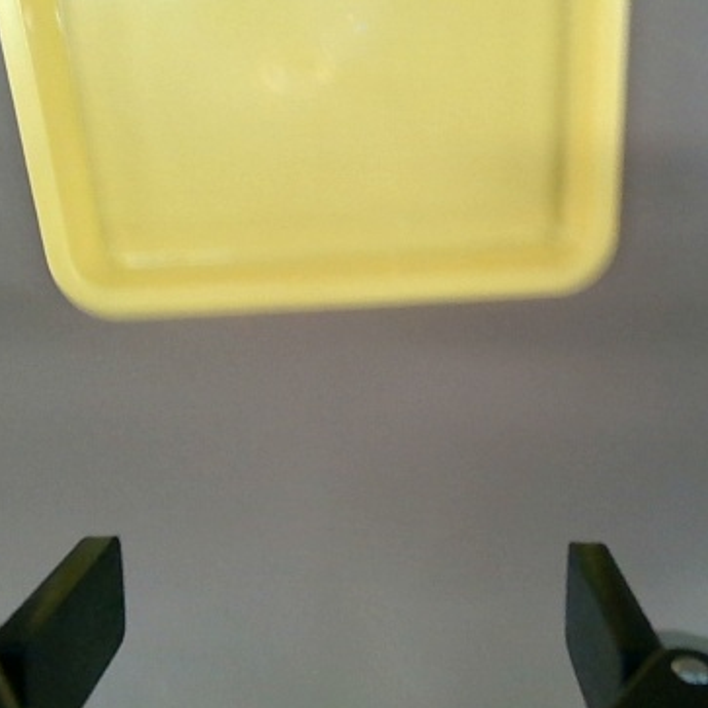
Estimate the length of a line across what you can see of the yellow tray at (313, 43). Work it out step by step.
Physical size: about 33.7 cm
Edge pixels: (6, 64), (623, 64)
Apparent size = 623 - 6 = 617 px
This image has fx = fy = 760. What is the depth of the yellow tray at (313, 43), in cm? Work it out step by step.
Depth = focal length * physical size / apparent size = 760 * 33.7 / 617 = 41.5 cm
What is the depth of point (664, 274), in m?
0.483
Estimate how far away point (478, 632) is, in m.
0.575
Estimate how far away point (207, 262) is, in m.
0.470
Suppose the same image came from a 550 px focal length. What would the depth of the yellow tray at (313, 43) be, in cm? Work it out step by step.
Depth = focal length * physical size / apparent size = 550 * 33.7 / 617 = 30.0 cm
